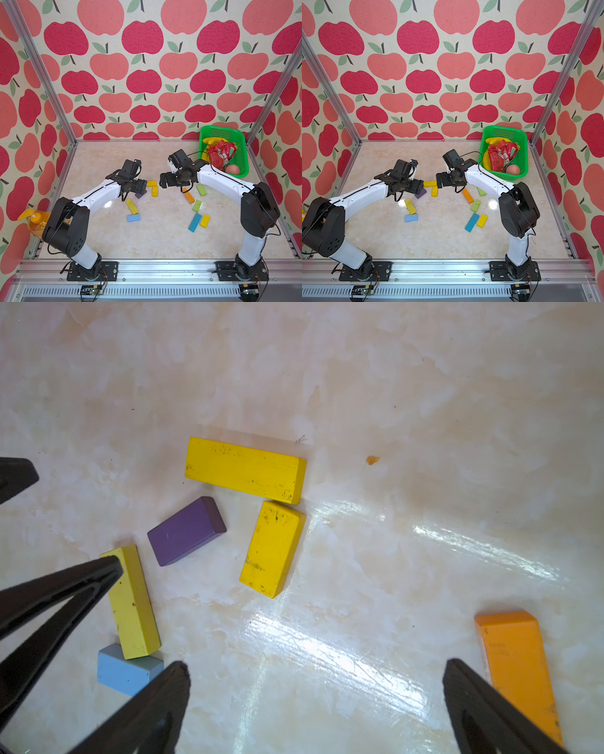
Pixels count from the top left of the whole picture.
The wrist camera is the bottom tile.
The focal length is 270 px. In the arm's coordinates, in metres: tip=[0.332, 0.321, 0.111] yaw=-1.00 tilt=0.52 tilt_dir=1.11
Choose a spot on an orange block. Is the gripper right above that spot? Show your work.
Orange block: at (517, 665)
Spot straight below the gripper: (352, 599)
Error right in the picture ≈ 0.095 m
Error up in the picture ≈ -0.023 m
Picture right, in the arm's axes = (cos(yaw), sin(yaw)) = (cos(-1.00), sin(-1.00)) = (0.540, -0.841)
Picture up, in the arm's axes = (-sin(yaw), cos(yaw)) = (0.841, 0.540)
Move = error right × picture right + error up × picture up = 0.095 × (0.540, -0.841) + (-0.023) × (0.841, 0.540) = (0.032, -0.092) m
Target = tip + move = (0.332, 0.321) + (0.032, -0.092) = (0.364, 0.229) m
Distance to move = √(0.032² + (-0.092)²) = 0.097 m
Lined up (within 0.02 m)? 0.097 ≥ 0.02, so no
